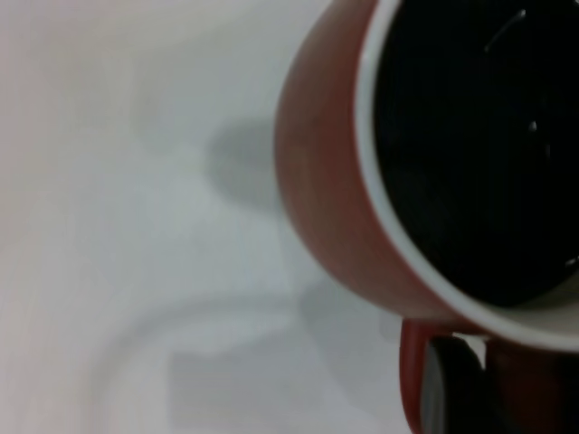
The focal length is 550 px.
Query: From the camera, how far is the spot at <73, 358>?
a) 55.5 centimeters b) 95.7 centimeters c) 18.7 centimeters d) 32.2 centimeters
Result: c
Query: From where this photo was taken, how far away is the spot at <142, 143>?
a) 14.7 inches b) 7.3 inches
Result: b
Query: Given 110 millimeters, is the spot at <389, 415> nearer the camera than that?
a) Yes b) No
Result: b
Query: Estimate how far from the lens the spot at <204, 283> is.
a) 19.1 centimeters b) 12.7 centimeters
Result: a
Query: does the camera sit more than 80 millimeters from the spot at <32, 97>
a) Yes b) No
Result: a
